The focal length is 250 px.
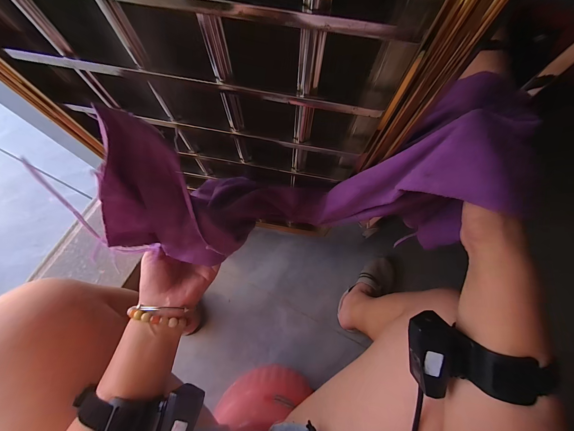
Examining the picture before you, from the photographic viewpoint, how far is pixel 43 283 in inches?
11.21

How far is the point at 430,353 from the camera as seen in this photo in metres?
0.214

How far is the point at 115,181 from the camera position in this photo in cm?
21.9

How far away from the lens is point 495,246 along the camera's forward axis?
0.642 ft

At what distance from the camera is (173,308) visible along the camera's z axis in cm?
28.6

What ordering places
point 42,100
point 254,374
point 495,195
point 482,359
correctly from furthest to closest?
point 254,374 → point 42,100 → point 482,359 → point 495,195

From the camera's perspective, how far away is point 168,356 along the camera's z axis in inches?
10.87

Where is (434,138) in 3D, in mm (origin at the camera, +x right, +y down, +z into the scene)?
(118, -61, 198)

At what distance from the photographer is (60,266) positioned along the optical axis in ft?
1.946

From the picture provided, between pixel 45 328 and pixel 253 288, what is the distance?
455mm

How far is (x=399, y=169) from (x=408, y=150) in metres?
0.022

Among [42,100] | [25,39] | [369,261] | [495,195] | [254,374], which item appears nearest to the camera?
[495,195]

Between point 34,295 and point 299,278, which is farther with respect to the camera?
point 299,278

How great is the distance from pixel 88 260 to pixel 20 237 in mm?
398

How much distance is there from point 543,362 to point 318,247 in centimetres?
53.1

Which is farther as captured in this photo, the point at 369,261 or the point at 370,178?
the point at 369,261

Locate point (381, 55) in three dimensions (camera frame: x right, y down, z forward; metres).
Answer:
(0.070, -0.118, 0.185)

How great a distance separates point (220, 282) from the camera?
68.0cm

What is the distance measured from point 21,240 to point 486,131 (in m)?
1.158

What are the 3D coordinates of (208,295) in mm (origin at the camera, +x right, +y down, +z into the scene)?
(-211, 214, 671)

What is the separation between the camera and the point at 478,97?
183mm

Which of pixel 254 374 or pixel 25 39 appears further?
pixel 254 374

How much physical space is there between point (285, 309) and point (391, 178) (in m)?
0.538
